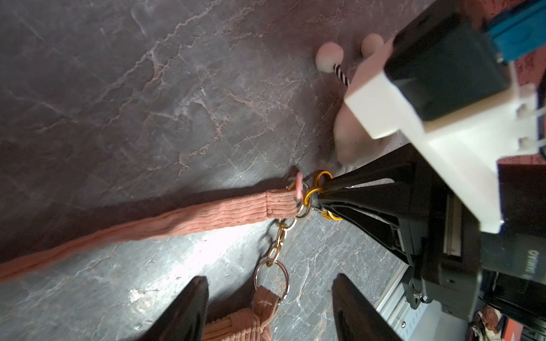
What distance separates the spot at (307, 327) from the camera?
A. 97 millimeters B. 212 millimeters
B
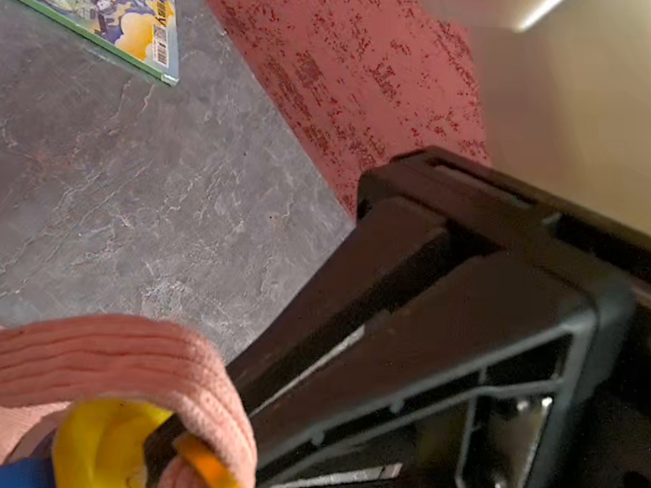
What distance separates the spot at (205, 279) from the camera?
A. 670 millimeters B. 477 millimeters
B
